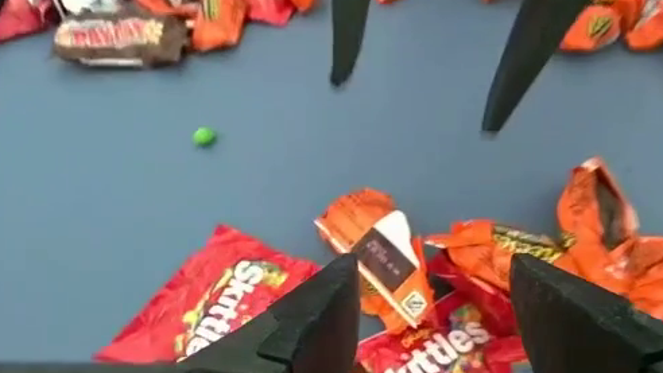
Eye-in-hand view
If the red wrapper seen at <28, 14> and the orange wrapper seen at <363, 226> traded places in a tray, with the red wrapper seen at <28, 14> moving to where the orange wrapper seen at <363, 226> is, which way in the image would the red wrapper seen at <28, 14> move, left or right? right
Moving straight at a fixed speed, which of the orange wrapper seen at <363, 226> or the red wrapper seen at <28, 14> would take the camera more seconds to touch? the red wrapper
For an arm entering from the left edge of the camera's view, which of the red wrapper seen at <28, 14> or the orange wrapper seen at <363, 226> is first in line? the red wrapper
